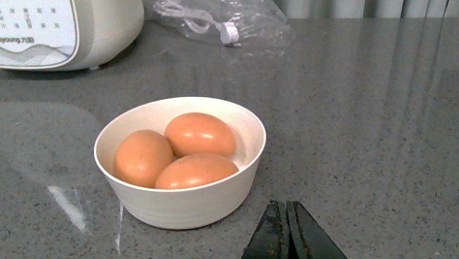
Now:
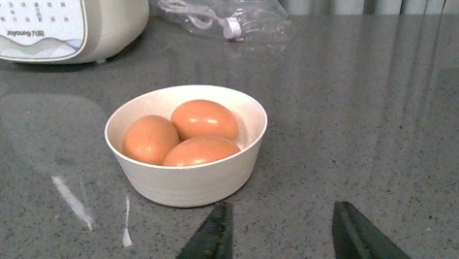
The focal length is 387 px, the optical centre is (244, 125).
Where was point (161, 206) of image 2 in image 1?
[154, 228]
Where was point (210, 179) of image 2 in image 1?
[205, 202]
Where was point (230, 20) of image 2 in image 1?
[228, 25]
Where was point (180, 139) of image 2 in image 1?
[174, 155]
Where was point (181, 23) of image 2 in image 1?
[177, 28]
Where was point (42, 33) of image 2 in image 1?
[31, 40]
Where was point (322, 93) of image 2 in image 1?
[323, 102]
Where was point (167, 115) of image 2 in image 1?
[160, 130]
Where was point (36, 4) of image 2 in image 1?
[25, 10]
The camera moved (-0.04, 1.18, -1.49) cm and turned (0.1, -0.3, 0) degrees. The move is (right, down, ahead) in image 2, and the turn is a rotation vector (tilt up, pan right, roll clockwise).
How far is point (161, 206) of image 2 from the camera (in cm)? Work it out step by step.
Match in image 1: (154, 228)
Lens distortion: small
Corrected for the turn = (154, 228) rotated by (-0.1, 0.3, 0) degrees = (156, 229)
Disparity in y = 229 - 206 = 23 px
Pixels from centre = 229 - 125 = 104 px
Depth = (focal length * move down - pixels from centre * move ahead) / disparity = (387 * 1.18 - 104 * (-1.49)) / 23 = (456.66 - (-154.96)) / 23 = 611.62 / 23 = 26.6 cm
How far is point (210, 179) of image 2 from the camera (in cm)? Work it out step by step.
Match in image 1: (205, 202)
Lens distortion: small
Corrected for the turn = (205, 202) rotated by (-0.1, 0.3, 0) degrees = (207, 203)
Disparity in y = 203 - 179 = 24 px
Pixels from centre = 203 - 125 = 78 px
Depth = (focal length * move down - pixels from centre * move ahead) / disparity = (387 * 1.18 - 78 * (-1.49)) / 24 = (456.66 - (-116.22)) / 24 = 572.88 / 24 = 23.9 cm
